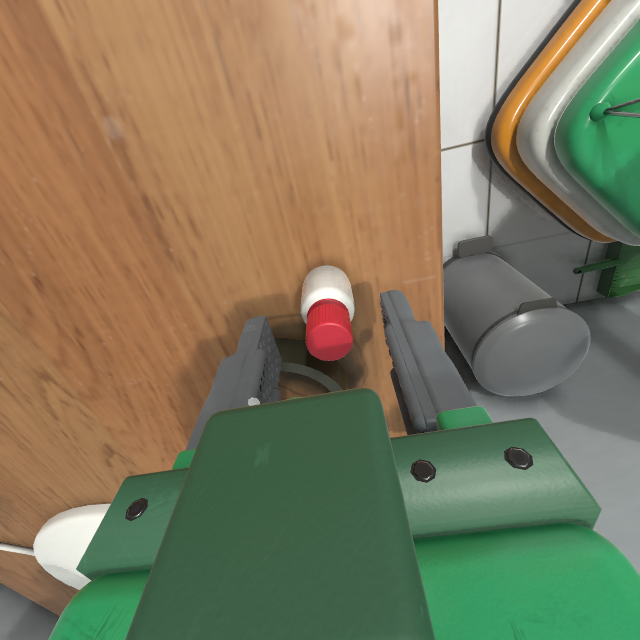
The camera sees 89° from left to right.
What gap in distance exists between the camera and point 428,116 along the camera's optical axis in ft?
0.477

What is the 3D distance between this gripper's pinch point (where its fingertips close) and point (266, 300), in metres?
0.053

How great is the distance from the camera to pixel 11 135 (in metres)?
0.148

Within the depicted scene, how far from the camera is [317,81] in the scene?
0.138 m

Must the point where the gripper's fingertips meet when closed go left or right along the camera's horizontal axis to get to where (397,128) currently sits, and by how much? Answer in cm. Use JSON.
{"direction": "right", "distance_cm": 3.2}

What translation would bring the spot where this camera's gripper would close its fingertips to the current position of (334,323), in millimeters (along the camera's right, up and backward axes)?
(2, 2, 23)

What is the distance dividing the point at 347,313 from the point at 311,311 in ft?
0.055

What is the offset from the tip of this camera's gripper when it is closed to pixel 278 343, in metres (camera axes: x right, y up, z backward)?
(-0.030, -0.011, -0.046)

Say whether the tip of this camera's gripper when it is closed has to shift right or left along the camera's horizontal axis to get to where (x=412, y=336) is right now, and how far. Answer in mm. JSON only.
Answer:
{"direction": "right", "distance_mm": 29}

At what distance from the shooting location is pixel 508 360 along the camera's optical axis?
702mm

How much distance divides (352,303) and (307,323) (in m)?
0.028

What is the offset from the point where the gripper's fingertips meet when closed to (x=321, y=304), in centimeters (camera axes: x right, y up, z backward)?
(-0.3, 1.1, 0.5)

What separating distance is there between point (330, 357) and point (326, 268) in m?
0.055

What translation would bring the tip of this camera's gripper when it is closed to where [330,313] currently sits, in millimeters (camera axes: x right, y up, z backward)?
(1, 7, 17)

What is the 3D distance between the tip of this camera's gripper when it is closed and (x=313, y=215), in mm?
59

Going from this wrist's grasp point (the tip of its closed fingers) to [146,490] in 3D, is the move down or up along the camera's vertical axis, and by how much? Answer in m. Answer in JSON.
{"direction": "down", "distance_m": 0.035}

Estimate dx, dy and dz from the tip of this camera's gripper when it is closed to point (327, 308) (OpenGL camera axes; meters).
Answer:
(0.000, 0.009, 0.012)

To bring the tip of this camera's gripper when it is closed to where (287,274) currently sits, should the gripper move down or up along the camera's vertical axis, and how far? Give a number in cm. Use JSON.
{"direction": "up", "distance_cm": 3.0}

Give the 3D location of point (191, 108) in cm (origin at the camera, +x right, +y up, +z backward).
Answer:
(-5.7, 9.4, -14.3)

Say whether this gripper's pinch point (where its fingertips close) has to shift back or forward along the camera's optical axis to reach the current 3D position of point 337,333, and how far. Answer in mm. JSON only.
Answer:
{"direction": "back", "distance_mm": 20}
